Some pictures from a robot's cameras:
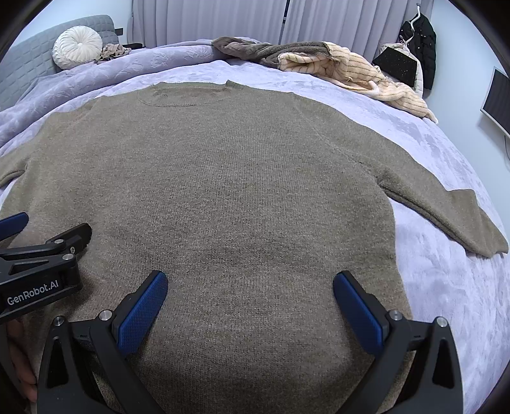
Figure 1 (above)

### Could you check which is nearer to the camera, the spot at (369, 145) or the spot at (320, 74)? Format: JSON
{"estimate": "spot at (369, 145)"}

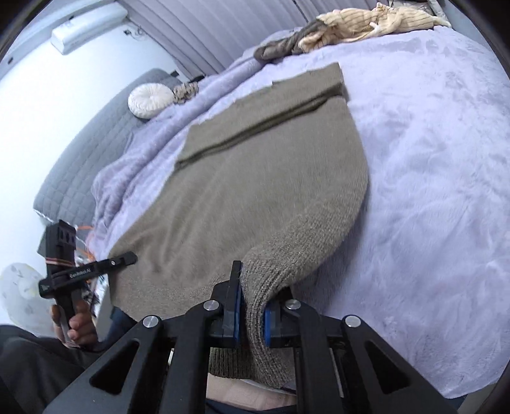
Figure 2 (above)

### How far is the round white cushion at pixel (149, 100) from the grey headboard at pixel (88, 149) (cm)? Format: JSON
{"estimate_cm": 56.2}

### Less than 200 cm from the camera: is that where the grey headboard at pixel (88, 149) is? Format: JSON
{"estimate": true}

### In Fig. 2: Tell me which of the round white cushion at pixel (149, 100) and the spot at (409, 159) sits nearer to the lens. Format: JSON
{"estimate": "spot at (409, 159)"}

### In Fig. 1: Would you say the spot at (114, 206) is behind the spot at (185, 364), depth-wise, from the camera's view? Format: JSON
{"estimate": true}

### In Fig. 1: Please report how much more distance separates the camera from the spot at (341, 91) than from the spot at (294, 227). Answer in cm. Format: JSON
{"estimate_cm": 20.5}

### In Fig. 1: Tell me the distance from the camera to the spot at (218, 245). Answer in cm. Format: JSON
{"estimate_cm": 10.1}

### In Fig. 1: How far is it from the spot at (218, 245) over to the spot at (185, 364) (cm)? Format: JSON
{"estimate_cm": 6.3}

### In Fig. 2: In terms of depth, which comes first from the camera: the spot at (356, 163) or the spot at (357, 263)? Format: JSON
{"estimate": "spot at (357, 263)"}

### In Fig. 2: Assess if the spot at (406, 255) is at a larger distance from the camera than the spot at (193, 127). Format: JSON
{"estimate": false}

